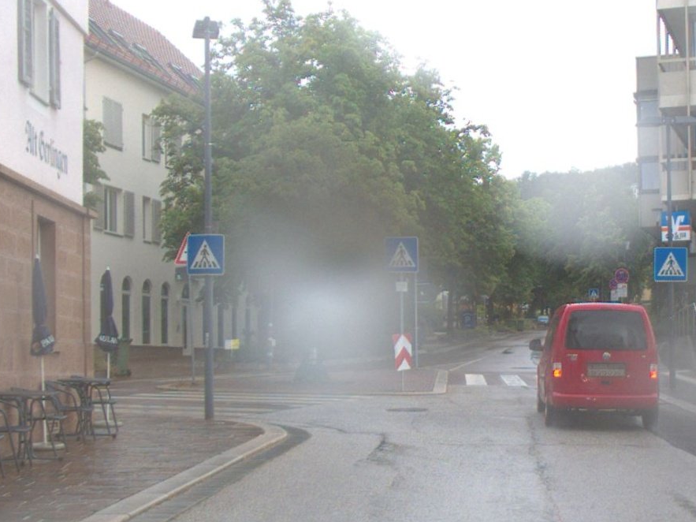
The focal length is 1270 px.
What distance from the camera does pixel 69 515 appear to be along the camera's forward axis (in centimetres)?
1027

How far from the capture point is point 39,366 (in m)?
15.8

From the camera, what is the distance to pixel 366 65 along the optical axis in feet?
147

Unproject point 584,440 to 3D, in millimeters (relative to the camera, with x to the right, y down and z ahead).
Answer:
(3170, 2294, 16800)

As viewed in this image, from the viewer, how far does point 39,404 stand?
15.7 m

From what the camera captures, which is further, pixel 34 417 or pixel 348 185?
pixel 348 185

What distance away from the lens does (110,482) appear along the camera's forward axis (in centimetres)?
1232

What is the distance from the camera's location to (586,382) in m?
18.3

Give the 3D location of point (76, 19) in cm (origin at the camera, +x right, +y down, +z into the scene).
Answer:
(-370, -316, 1817)

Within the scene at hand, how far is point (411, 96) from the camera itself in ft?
181

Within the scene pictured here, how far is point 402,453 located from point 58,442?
4.38 metres

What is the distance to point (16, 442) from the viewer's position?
14748mm

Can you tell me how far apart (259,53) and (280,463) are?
3256 cm

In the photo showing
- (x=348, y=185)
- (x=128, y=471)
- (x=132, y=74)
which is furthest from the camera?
(x=132, y=74)

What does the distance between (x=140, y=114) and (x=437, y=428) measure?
33677mm

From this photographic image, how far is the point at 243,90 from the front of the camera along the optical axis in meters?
44.3

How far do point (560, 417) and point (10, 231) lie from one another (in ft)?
26.6

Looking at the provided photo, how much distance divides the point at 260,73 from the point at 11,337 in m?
28.9

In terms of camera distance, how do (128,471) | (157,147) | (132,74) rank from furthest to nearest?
(132,74) > (157,147) > (128,471)

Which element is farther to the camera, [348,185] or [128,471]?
[348,185]

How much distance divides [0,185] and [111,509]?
523cm

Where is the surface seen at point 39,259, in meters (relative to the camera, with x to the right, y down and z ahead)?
(-3.55, -0.01, 15.27)

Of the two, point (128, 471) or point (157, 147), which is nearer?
point (128, 471)
